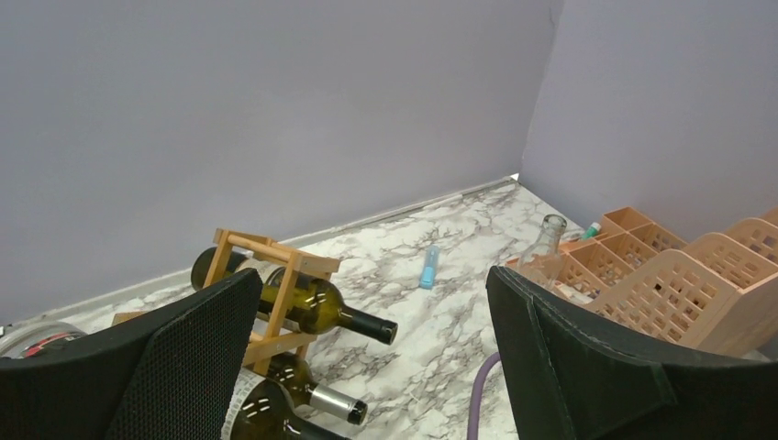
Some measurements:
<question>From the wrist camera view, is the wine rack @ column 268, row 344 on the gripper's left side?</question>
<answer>Yes</answer>
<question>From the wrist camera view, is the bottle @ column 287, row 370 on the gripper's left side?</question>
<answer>Yes</answer>
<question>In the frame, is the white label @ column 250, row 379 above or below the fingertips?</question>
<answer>Below</answer>
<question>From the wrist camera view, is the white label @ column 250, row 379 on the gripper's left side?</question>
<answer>Yes</answer>
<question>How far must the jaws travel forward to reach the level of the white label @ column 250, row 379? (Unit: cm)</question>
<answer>Around 6 cm</answer>
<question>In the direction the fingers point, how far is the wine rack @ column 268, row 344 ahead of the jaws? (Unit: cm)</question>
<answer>Around 11 cm</answer>
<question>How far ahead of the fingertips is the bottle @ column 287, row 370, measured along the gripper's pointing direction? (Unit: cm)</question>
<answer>Around 10 cm</answer>
